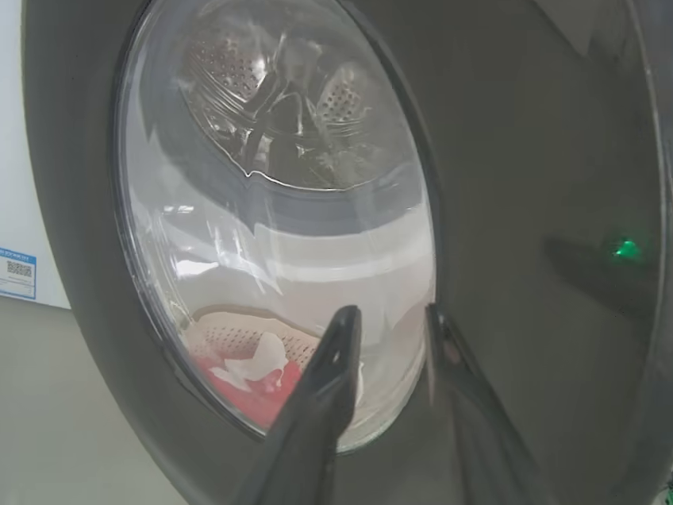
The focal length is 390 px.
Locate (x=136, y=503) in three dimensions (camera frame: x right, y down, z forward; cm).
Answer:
(-27.7, 34.9, 54.2)

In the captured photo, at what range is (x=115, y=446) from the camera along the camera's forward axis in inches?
22.43

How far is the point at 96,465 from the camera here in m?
0.545

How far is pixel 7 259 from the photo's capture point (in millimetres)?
558

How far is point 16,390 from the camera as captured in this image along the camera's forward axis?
1.795 ft

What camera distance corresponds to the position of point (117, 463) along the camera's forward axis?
0.560m

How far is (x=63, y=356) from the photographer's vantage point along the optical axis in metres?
0.601

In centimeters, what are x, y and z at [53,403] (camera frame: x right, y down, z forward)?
(-38.8, 20.9, 56.1)

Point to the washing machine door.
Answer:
(535, 174)

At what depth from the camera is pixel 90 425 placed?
568mm

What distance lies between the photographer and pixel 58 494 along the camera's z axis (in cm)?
50.7
